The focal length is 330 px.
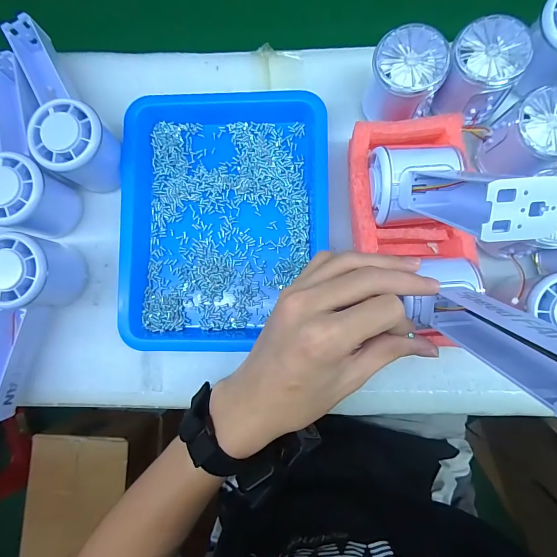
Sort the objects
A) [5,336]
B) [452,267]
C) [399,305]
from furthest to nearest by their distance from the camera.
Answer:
[5,336] → [452,267] → [399,305]

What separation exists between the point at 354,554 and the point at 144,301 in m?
0.265

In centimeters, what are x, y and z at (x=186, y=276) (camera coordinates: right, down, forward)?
(-8.3, -0.2, 29.8)

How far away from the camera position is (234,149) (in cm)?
30.4

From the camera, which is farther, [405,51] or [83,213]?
[83,213]

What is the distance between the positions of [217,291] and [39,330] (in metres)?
0.160

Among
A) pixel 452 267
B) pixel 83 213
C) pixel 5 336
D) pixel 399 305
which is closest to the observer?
pixel 399 305

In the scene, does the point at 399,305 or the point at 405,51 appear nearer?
the point at 399,305

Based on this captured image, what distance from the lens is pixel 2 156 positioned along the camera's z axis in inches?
10.05

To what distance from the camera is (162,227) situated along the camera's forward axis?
302 mm

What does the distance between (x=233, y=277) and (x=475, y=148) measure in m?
0.241

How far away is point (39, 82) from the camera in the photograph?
296mm

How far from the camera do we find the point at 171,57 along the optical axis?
32.1 cm

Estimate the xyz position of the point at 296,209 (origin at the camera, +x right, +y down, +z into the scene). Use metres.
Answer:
(0.017, -0.062, 0.297)

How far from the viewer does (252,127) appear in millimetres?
304

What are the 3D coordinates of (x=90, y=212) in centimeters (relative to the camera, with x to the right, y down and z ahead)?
(-17.6, -6.2, 31.1)

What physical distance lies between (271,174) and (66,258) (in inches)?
7.79

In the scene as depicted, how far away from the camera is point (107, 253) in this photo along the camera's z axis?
0.312 metres

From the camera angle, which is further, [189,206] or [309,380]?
[189,206]

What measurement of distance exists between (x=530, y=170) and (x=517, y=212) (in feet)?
0.514

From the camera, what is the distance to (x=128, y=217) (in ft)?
0.932

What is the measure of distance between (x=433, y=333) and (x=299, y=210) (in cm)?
15.0

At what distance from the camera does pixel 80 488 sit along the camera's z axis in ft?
2.304
